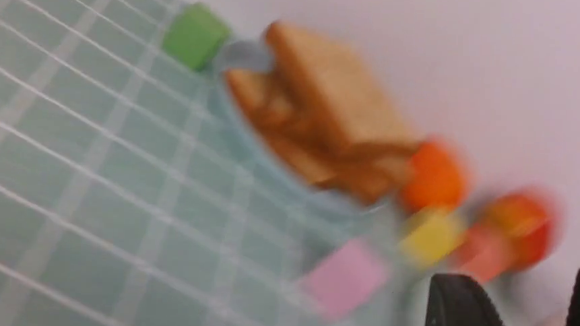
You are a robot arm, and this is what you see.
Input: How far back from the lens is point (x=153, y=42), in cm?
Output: 46.0 centimeters
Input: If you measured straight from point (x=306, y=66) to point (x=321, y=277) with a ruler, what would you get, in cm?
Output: 14.8 centimeters
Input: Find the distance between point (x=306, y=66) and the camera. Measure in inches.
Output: 16.9 inches
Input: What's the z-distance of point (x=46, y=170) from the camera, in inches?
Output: 12.0 inches
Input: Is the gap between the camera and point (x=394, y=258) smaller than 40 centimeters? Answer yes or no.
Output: no
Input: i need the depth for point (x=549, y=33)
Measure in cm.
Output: 56.9 centimeters
